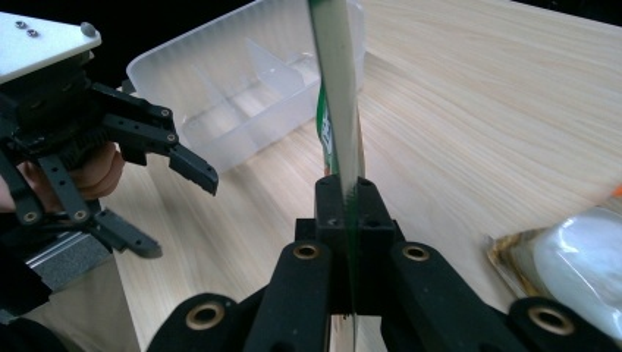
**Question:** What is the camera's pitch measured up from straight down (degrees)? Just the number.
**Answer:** 41

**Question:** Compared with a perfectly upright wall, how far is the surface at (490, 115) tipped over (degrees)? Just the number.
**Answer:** 90

